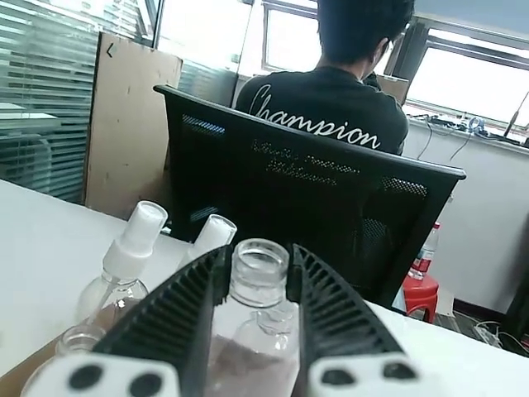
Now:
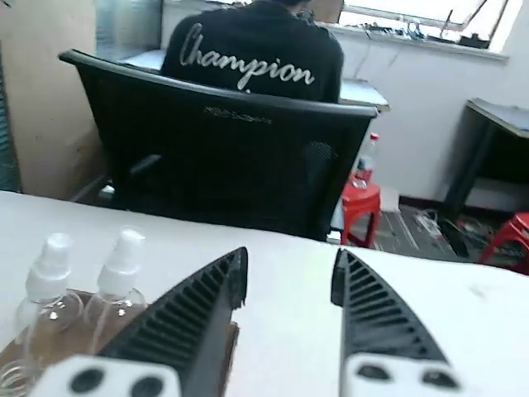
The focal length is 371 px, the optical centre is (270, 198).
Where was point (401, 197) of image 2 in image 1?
[456, 300]
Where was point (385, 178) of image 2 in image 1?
[441, 276]
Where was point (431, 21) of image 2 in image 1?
[493, 121]
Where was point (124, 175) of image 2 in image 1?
[185, 218]
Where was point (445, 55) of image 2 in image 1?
[509, 154]
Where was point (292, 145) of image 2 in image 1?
[363, 204]
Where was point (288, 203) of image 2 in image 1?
[348, 268]
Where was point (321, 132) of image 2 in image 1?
[396, 193]
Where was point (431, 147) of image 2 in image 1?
[492, 251]
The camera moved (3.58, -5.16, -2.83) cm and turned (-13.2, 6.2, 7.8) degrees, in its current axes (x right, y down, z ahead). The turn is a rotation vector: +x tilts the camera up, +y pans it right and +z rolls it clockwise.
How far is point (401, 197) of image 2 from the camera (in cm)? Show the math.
Same point in image 1: (456, 300)
Lens distortion: small
Corrected for the turn = (456, 300) rotated by (13.2, -6.2, -7.8) degrees = (409, 188)
Shift in y = 188 - 197 = -9 px, too small to triangulate
Depth ~ 223.1 cm
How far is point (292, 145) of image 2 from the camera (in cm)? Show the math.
Same point in image 1: (363, 204)
Lens distortion: small
Corrected for the turn = (363, 204) rotated by (13.2, -6.2, -7.8) degrees = (317, 108)
Shift in y = 108 - 145 = -37 px
Pixels from centre = 108 - 198 = -90 px
Depth = (focal length * move down - pixels from centre * move ahead) / shift = (371 * (-5.16) - (-90) * (-2.83)) / (-37) = (-1914.36 - 254.7) / (-37) = -2169.06 / (-37) = 58.6 cm
